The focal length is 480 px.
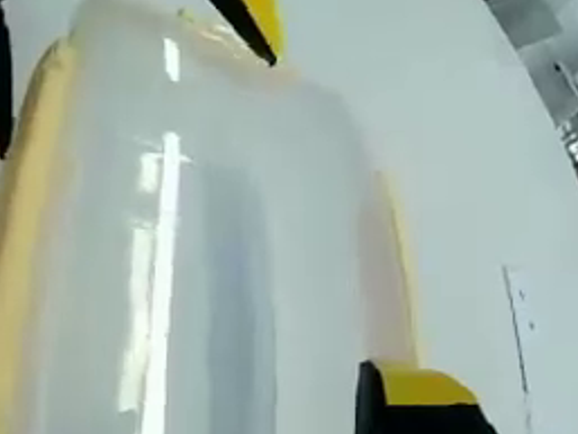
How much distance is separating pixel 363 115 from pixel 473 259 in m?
0.166

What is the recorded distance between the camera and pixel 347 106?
383mm

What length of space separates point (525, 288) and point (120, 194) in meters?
0.447

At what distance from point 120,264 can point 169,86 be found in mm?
115

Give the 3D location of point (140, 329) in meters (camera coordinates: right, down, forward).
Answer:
(-0.059, 0.048, 0.187)

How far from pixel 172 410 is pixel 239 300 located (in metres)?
0.065

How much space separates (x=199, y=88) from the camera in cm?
27.2

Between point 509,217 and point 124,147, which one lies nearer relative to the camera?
point 124,147

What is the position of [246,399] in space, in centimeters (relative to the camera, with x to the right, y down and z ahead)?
(-1.5, 8.3, 20.7)

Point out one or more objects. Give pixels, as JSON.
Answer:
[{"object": "clear plastic storage box", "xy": [172, 311]}]

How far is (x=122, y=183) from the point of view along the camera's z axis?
20.9 centimetres

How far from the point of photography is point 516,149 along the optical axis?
26.88 inches

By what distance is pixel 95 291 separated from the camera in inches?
7.07

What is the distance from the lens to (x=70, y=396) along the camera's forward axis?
0.155m

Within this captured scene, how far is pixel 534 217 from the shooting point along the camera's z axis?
60.1 cm

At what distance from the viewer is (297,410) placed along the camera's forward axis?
223 millimetres

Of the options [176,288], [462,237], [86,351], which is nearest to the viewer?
[86,351]

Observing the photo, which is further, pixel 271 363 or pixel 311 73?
pixel 311 73
